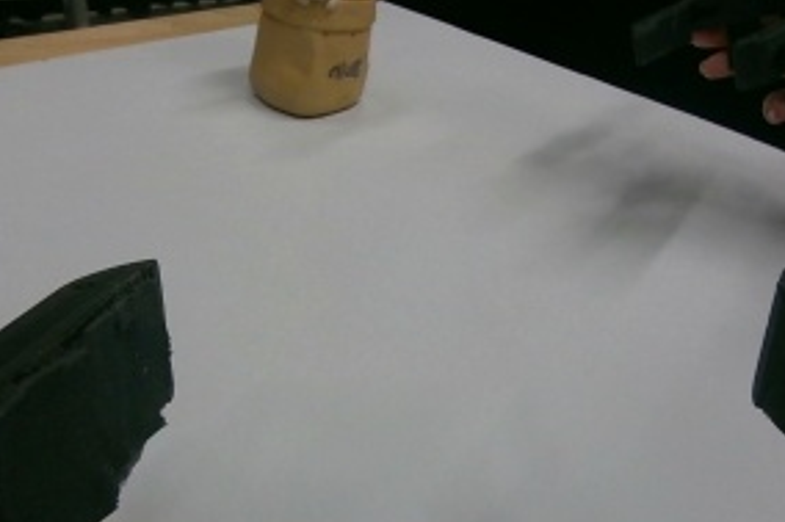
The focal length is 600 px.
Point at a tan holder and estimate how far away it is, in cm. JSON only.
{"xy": [313, 48], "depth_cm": 38.7}
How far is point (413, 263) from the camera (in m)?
0.304
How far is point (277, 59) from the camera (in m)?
0.396
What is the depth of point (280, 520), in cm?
18.4
